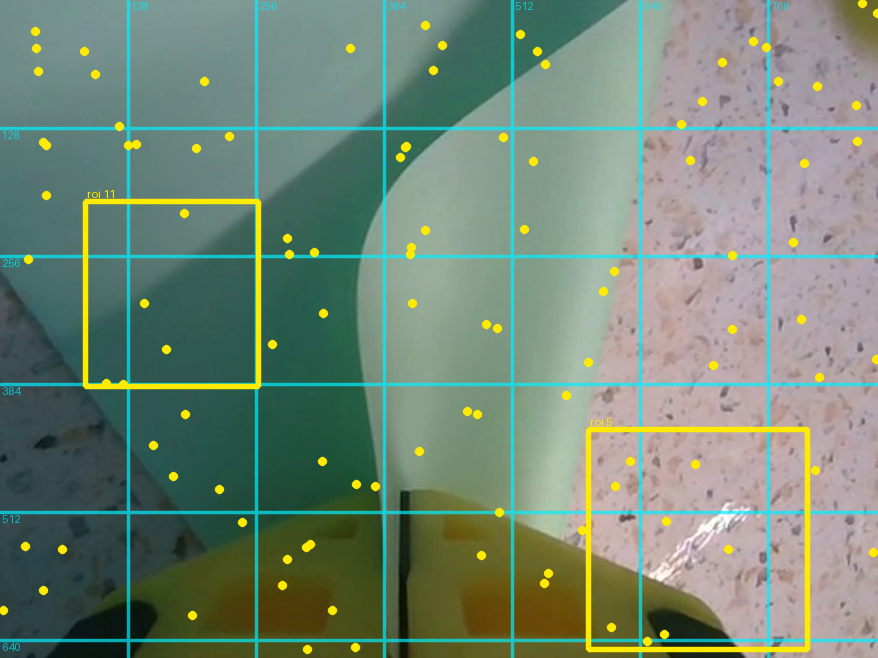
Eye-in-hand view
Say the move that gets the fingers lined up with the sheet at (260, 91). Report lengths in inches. left 0.7 inches, then up 2.0 inches
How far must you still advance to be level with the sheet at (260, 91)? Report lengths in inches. 0.7 inches
